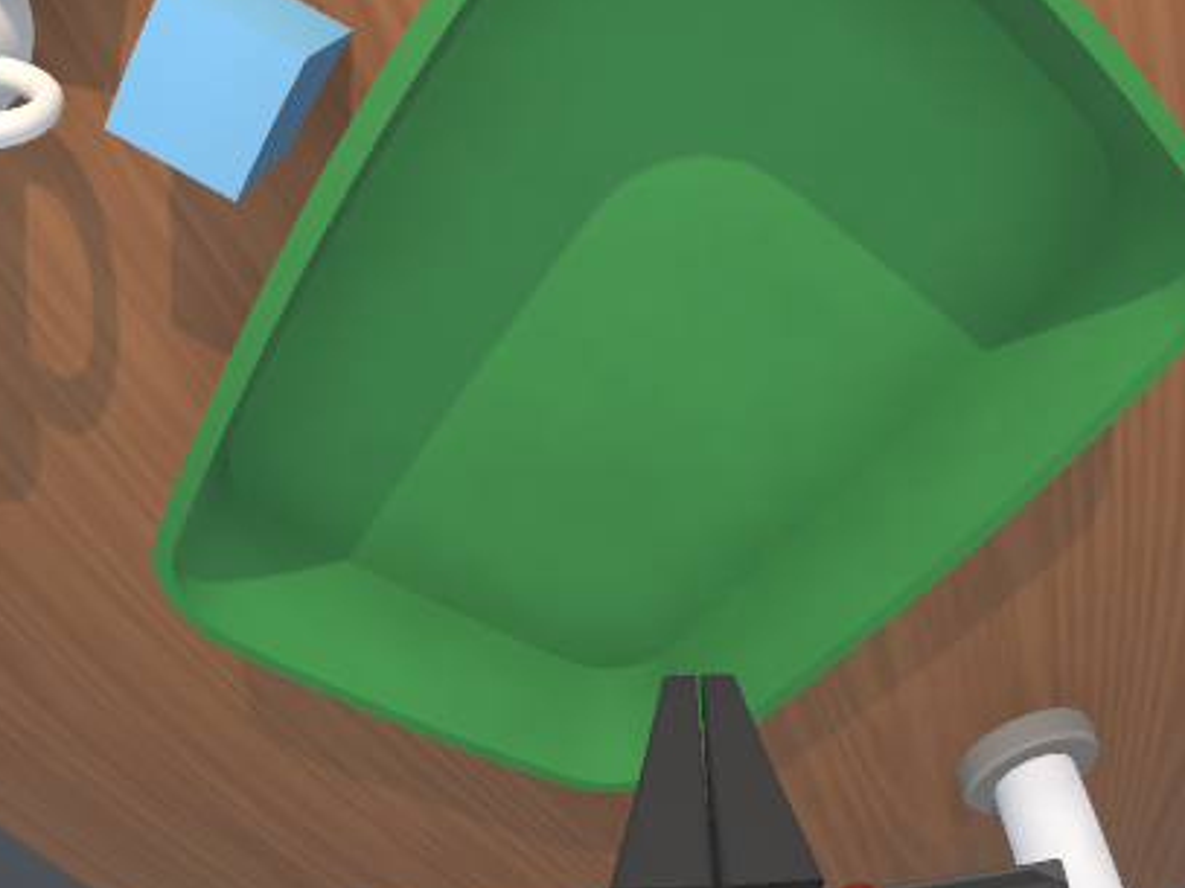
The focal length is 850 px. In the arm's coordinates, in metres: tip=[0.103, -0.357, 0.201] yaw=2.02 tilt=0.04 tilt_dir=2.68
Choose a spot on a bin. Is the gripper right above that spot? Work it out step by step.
Bin: pixel (688, 278)
Going straight down, the gripper lands at: (645, 283)
Error right in the picture ≈ 0.014 m
Error up in the picture ≈ 0.001 m
Picture right, in the arm's axes = (cos(yaw), sin(yaw)) = (cos(2.02), sin(2.02)) = (-0.434, 0.901)
Picture up, in the arm's axes = (-sin(yaw), cos(yaw)) = (-0.901, -0.434)
Move = error right · picture right + error up · picture up = 0.014 · (-0.434, 0.901) + 0.001 · (-0.901, -0.434) = (-0.007, 0.012) m
Goal = tip + move = (0.103, -0.357) + (-0.007, 0.012) = (0.096, -0.345) m
Distance to move = √((-0.007)² + 0.012²) = 0.014 m
Lined up (within 0.02 m)? 0.014 < 0.02, so yes
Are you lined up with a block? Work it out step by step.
Block: pixel (225, 77)
Going straight down, the gripper lands at: (645, 283)
Error right in the picture ≈ -0.107 m
Error up in the picture ≈ 0.085 m
Picture right, in the arm's axes = (cos(yaw), sin(yaw)) = (cos(2.02), sin(2.02)) = (-0.434, 0.901)
Picture up, in the arm's axes = (-sin(yaw), cos(yaw)) = (-0.901, -0.434)
Move = error right · picture right + error up · picture up = -0.107 · (-0.434, 0.901) + 0.085 · (-0.901, -0.434) = (-0.030, -0.133) m
Goal = tip + move = (0.103, -0.357) + (-0.030, -0.133) = (0.073, -0.490) m
Distance to move = √((-0.030)² + (-0.133)²) = 0.136 m
Lined up (within 0.02 m)? 0.136 ≥ 0.02, so no
